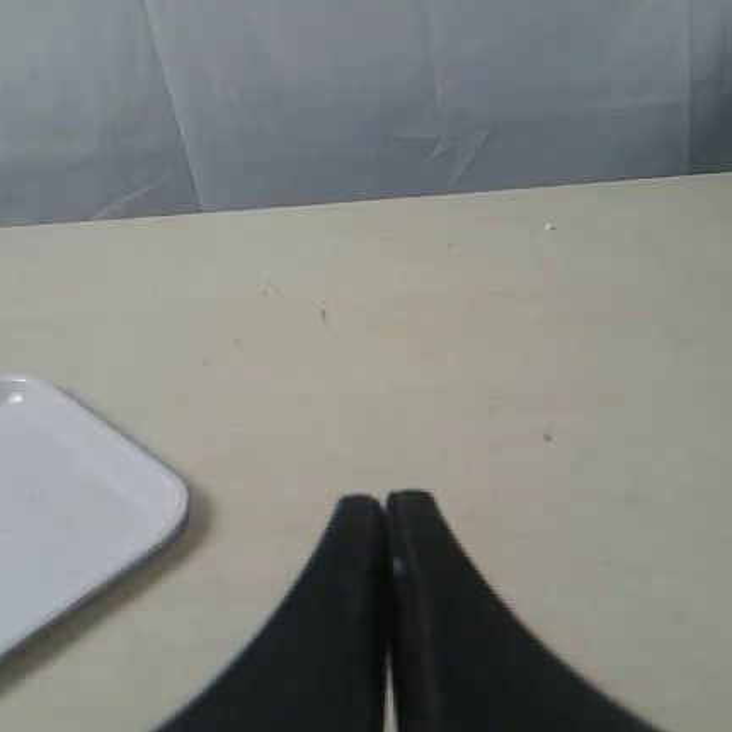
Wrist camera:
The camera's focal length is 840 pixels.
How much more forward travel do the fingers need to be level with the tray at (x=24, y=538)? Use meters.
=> roughly 0.227 m
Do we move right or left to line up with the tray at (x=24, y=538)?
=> left
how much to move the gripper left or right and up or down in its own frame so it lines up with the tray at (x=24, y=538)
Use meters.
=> left 0.159 m, down 0.149 m
